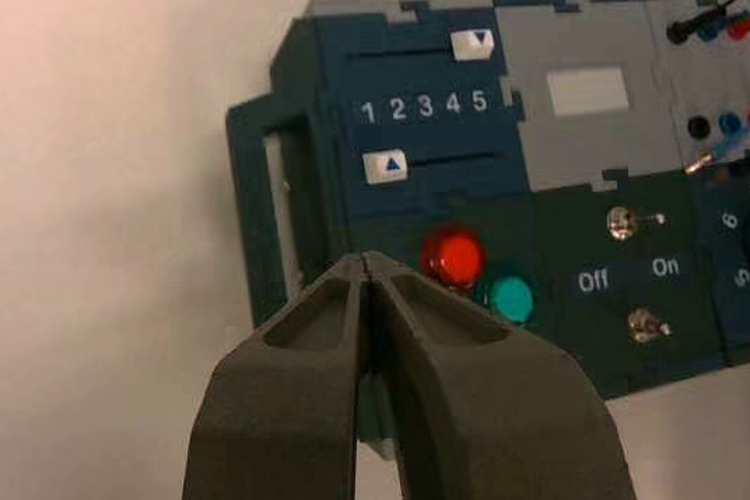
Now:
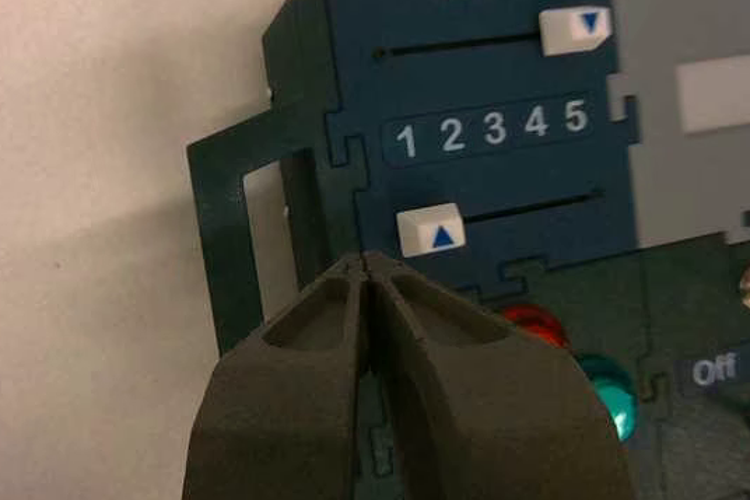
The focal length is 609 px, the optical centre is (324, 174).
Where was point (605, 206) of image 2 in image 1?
[505, 161]
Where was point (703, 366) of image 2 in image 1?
[584, 277]
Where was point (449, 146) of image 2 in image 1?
[396, 116]
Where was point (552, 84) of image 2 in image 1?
[462, 80]
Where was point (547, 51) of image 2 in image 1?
[457, 57]
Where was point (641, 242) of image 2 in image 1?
[532, 187]
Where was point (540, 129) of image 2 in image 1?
[456, 108]
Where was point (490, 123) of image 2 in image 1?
[422, 103]
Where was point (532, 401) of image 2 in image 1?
on the gripper
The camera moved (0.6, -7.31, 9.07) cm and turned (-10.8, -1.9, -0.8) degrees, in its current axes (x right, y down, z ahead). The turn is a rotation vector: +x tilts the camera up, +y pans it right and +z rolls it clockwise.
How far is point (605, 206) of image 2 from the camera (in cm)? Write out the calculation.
In image 1: (505, 161)
Lens distortion: small
With the camera's turn undone = (505, 161) rotated by (10.8, 1.9, 0.8) degrees = (532, 46)
Disparity in y = 46 - 206 = -160 px
Pixels from centre = 46 - 174 = -128 px
Depth = (focal length * move down - pixels from centre * move ahead) / disparity = (609 * (-7.31) - (-128) * 9.07) / (-160) = (-4451.79 - (-1160.96)) / (-160) = -3290.83 / (-160) = 20.6 cm
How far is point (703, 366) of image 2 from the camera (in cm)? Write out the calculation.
In image 1: (584, 277)
Lens distortion: small
With the camera's turn undone = (584, 277) rotated by (10.8, 1.9, 0.8) degrees = (604, 166)
Disparity in y = 166 - 366 = -200 px
Pixels from centre = 166 - 174 = -8 px
Depth = (focal length * move down - pixels from centre * move ahead) / disparity = (609 * (-7.31) - (-8) * 9.07) / (-200) = (-4451.79 - (-72.56)) / (-200) = -4379.23 / (-200) = 21.9 cm
